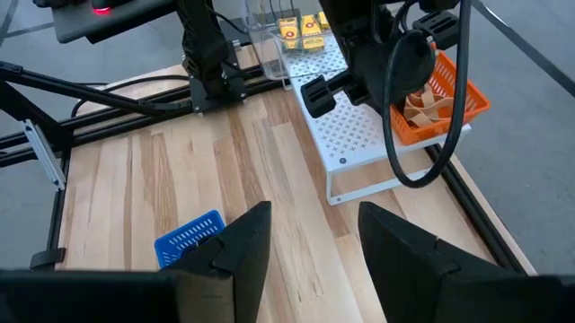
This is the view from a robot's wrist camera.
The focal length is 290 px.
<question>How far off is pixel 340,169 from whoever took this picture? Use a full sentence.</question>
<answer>Pixel 340,169 is at a depth of 41.5 cm.</answer>
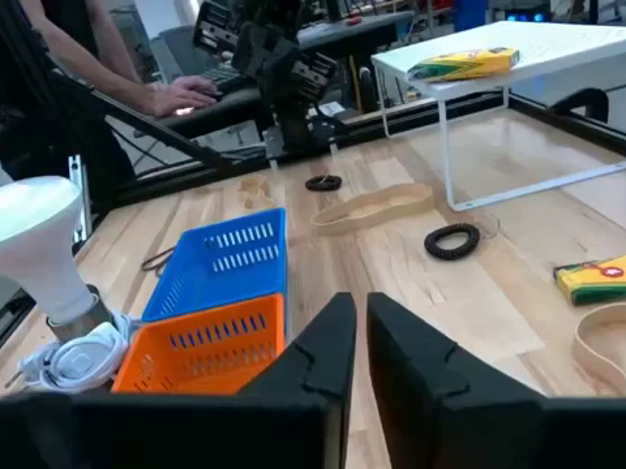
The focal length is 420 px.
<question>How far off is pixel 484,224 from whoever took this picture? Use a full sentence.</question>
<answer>Pixel 484,224 is at a depth of 43.1 cm.</answer>
